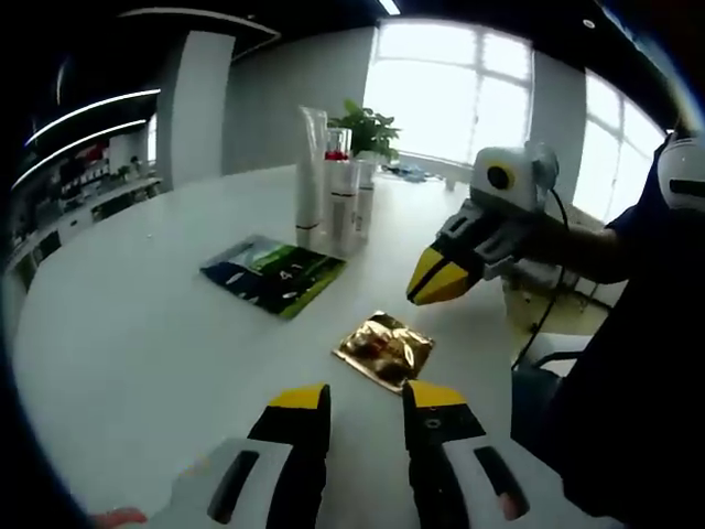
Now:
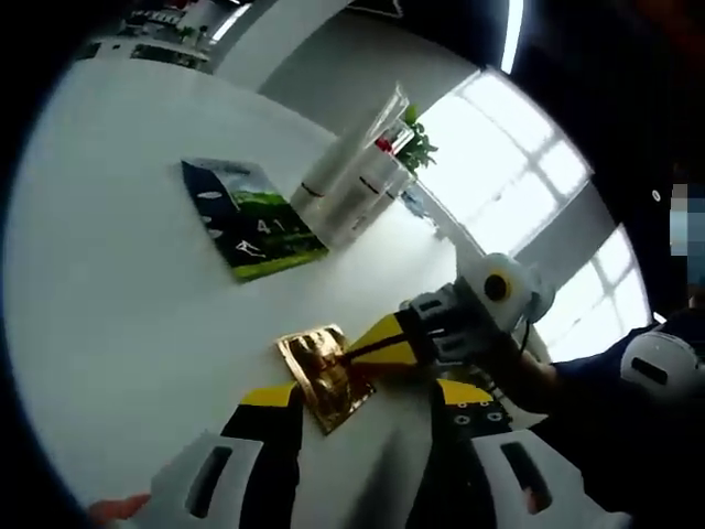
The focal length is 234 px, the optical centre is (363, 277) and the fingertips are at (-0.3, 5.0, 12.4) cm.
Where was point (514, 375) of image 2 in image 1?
[573, 251]
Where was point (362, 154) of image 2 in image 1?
[323, 173]
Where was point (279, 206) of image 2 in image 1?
[290, 253]
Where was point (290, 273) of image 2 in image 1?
[324, 294]
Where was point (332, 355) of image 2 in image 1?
[384, 335]
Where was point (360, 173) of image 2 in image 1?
[330, 189]
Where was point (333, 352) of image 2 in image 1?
[384, 332]
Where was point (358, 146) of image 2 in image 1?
[314, 169]
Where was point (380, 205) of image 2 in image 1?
[364, 201]
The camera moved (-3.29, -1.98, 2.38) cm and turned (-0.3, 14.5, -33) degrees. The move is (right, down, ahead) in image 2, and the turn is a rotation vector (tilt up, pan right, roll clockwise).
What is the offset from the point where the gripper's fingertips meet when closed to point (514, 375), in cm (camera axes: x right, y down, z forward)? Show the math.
Match in image 1: (573, 251)
Lens distortion: too large to triangulate
Depth ≈ 22.6 cm
Right of the camera ≈ 18.7 cm
Down from the camera ≈ 12.0 cm
Offset = (right, down, depth) - fingertips = (18.7, 12.0, 22.6) - (-0.3, 5.0, 12.4) = (19.0, 7.0, 10.2) cm
Is that point where the fingertips would close? no
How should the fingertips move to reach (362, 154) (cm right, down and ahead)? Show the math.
Match in image 1: (323, 173)
Lens distortion: too large to triangulate
Depth ≈ 23.5 cm
Right of the camera ≈ -0.1 cm
Down from the camera ≈ -13.7 cm
Offset = (right, down, depth) - fingertips = (-0.1, -13.7, 23.5) - (-0.3, 5.0, 12.4) = (0.2, -18.7, 11.1) cm
Is that point where the fingertips would close? no
